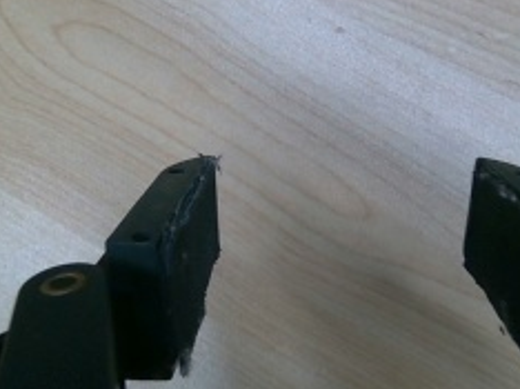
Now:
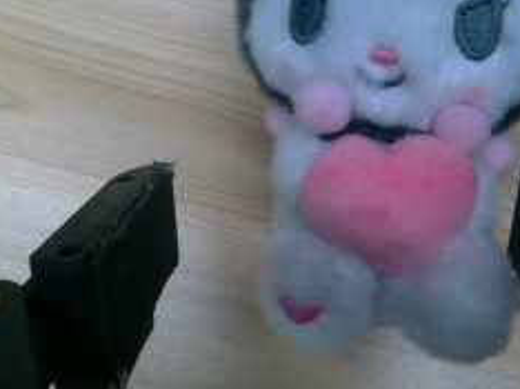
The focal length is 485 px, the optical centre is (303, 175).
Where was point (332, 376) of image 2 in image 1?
out of view
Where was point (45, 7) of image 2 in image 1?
out of view
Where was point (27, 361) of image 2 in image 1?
on the gripper
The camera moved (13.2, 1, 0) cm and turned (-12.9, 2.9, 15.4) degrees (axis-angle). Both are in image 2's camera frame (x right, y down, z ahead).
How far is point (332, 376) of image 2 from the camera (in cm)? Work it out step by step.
Match in image 1: out of view, so can't triangulate
Depth ≈ 13.7 cm
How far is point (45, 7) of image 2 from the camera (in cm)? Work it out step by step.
Match in image 1: out of view, so can't triangulate
Depth ≈ 12.9 cm
